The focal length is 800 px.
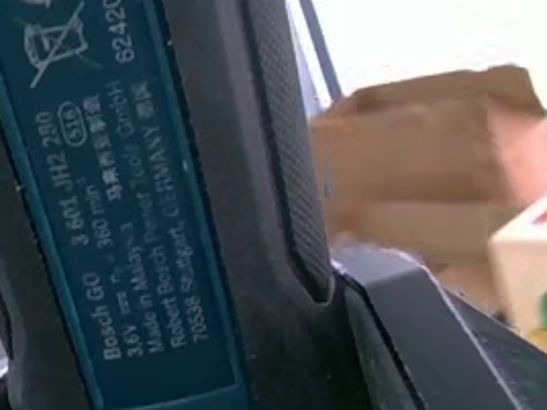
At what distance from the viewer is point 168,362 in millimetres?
68

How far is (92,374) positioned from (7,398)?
0.053 ft

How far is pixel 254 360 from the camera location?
70 mm

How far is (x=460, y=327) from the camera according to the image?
71 mm

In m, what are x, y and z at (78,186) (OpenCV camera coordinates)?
(-0.015, -0.001, 0.063)

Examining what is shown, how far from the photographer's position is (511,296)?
494 millimetres

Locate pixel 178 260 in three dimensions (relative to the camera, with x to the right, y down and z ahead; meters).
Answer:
(-0.008, 0.005, 0.066)

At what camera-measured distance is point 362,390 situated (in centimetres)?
7.9

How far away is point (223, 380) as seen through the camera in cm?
6.9

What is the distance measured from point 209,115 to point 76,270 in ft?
0.054

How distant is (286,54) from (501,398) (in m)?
0.032

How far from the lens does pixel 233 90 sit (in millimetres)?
64

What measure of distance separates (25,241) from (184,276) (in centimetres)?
1.3

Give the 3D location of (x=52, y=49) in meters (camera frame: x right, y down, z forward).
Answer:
(-0.017, -0.012, 0.061)

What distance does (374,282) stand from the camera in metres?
0.078

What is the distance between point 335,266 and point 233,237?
1.7 cm

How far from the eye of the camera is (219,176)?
65 millimetres
